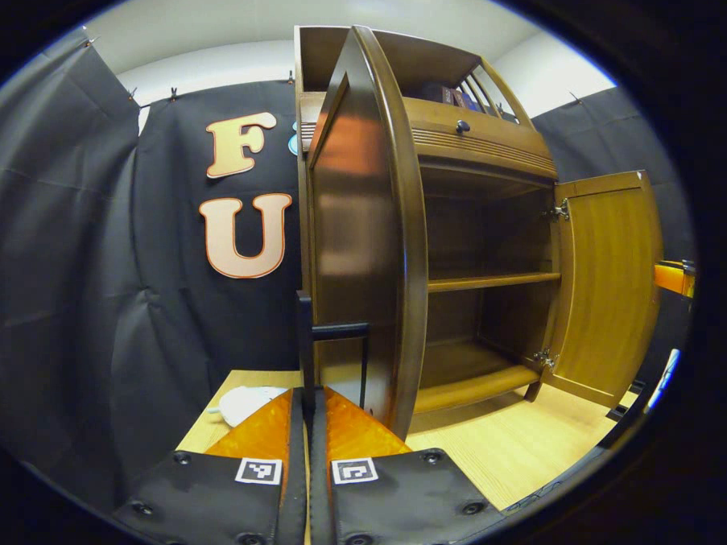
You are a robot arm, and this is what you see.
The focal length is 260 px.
Query: I wonder if point (488, 417) is further away from the camera than point (394, 286). Yes or no?
Result: yes
Query: Estimate depth: point (241, 264). Give it in mm.
Result: 813 mm
Query: Tell me the distance from the camera to point (400, 231). Give it in mm.
Result: 114 mm
